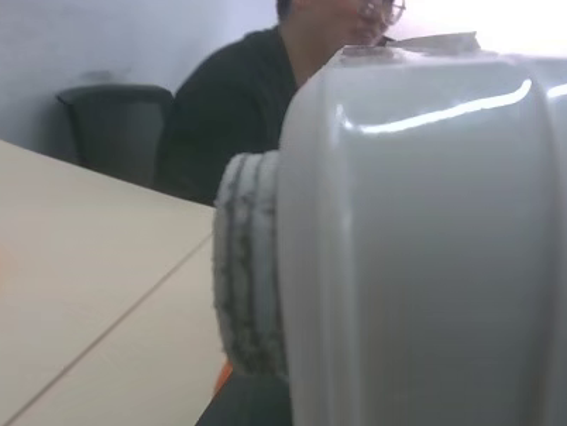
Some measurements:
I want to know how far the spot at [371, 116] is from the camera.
About 5.6 cm

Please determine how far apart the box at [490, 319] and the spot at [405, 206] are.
About 1.3 cm

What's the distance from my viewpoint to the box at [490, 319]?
About 5.0 cm

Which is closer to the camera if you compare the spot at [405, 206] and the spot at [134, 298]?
The spot at [405, 206]

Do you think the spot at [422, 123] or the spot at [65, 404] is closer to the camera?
The spot at [422, 123]

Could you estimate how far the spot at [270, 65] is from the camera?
About 89.7 cm

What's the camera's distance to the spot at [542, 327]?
About 4.9 cm

